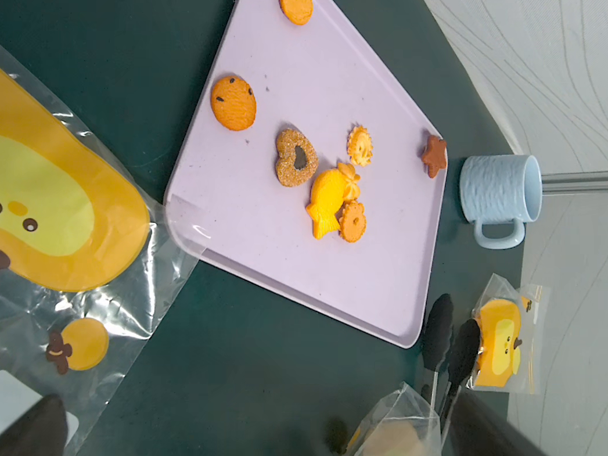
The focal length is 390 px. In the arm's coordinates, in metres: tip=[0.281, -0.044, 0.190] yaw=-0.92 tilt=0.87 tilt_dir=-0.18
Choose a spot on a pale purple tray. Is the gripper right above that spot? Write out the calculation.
Pale purple tray: at (323, 85)
Where the gripper would land: (59, 310)
Error right in the picture ≈ 0.235 m
Error up in the picture ≈ 0.177 m
Picture right, in the arm's axes = (cos(yaw), sin(yaw)) = (cos(-0.92), sin(-0.92)) = (0.606, -0.796)
Picture up, in the arm's axes = (-sin(yaw), cos(yaw)) = (0.796, 0.606)
Move = error right × picture right + error up × picture up = 0.235 × (0.606, -0.796) + 0.177 × (0.796, 0.606) = (0.283, -0.080) m
New position = tip + move = (0.281, -0.044) + (0.283, -0.080) = (0.564, -0.124) m
Length of the move = √(0.283² + (-0.080)²) = 0.294 m
Lined up (within 0.02 m)? 0.294 ≥ 0.02, so no
